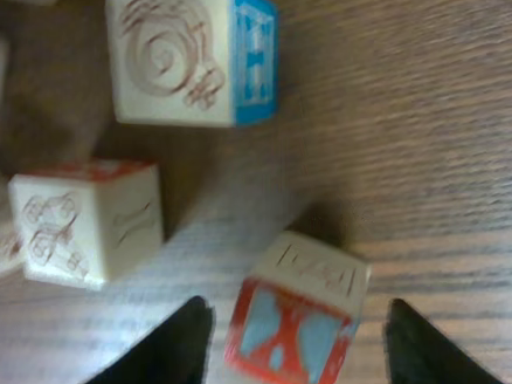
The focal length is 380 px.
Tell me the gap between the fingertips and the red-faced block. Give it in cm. Roughly 0.4 centimetres.
